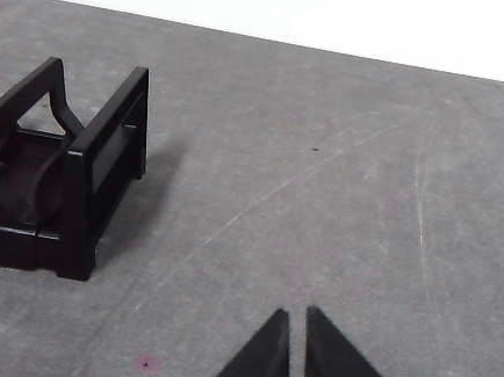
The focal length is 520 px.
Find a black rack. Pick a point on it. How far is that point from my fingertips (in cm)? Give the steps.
Where the fingertips would meet: pixel (300, 325), depth ≈ 12.3 cm
Black rack: pixel (14, 196), depth ≈ 27.5 cm
Forward = object depth - fingertip depth = 27.5 - 12.3 = 15.2 cm
Right of the fingertips ≈ -14.8 cm
Down from the fingertips ≈ -3.2 cm
Straight-line distance = √(forward² + right² + down²) = √(15.2² + (-14.8)² + (-3.2)²) = 21.5 cm
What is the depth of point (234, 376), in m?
0.089
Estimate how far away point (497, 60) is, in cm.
70.7
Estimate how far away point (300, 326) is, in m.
0.283
